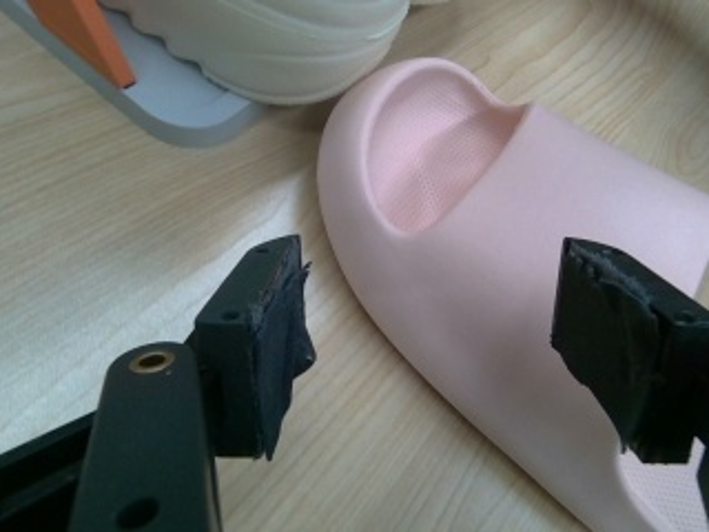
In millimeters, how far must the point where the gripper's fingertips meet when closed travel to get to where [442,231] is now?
45

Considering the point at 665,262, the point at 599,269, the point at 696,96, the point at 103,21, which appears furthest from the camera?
the point at 696,96

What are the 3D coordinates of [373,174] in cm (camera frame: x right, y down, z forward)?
(0.7, -3.3, 17.3)

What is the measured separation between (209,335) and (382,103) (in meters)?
0.123

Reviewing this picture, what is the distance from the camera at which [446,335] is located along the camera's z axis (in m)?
0.157

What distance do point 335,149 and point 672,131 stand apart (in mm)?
254

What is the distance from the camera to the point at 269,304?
3.20 inches

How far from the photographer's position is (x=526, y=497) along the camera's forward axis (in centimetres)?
17.3

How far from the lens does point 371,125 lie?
0.167 meters

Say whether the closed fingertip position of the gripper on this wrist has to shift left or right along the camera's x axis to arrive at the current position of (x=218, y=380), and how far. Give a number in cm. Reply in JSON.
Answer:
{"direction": "left", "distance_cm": 3.7}

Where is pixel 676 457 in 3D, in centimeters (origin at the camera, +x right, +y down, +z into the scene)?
(5.3, 3.1, 7.5)

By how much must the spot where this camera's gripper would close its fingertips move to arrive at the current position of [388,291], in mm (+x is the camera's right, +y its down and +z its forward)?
(-5, 7, 53)

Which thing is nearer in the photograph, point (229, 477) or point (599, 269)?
point (599, 269)

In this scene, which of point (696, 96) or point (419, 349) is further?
point (696, 96)

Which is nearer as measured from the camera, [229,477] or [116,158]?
[229,477]

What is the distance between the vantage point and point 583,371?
92 mm

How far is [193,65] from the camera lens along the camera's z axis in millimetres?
189

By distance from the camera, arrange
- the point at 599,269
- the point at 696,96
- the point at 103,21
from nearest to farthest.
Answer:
the point at 599,269
the point at 103,21
the point at 696,96

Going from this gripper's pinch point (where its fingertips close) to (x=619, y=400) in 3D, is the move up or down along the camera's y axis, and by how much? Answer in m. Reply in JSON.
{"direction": "down", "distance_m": 0.021}

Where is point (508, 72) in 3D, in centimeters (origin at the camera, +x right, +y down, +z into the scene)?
(8.8, -11.0, 26.8)

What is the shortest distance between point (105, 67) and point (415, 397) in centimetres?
15.9

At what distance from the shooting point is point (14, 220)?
0.158 meters

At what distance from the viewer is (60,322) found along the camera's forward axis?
15.0 cm

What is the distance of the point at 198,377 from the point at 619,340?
0.225 ft

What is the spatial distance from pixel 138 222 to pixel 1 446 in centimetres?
7.5

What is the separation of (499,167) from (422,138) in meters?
0.047

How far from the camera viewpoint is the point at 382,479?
16.0 centimetres
